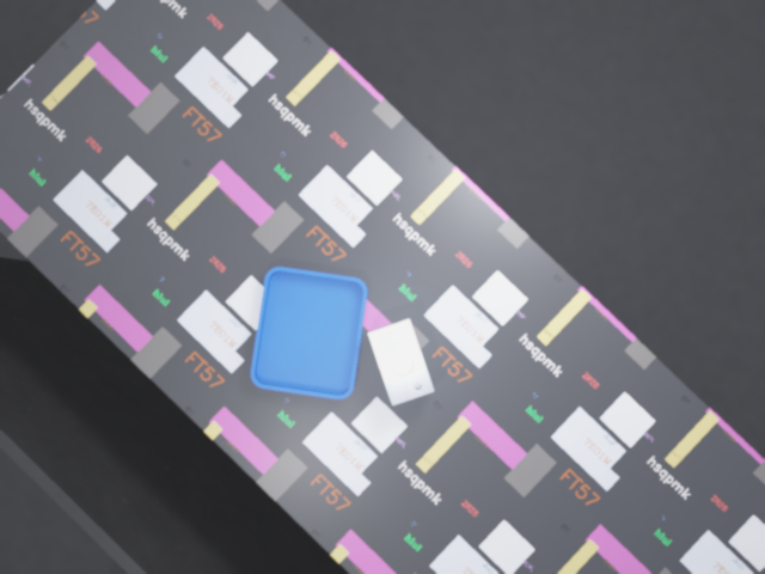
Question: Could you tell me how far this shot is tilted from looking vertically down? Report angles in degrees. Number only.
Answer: 2

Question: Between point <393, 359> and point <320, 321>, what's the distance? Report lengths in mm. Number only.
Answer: 147

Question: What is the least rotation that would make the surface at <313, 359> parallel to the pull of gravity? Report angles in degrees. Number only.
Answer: 90

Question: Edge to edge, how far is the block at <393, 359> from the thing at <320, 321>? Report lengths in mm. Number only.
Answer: 11

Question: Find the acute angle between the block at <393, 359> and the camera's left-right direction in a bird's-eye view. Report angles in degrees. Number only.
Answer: 71

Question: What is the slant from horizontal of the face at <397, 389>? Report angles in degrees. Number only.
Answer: 0

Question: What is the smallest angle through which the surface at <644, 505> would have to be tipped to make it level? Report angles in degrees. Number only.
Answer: 0

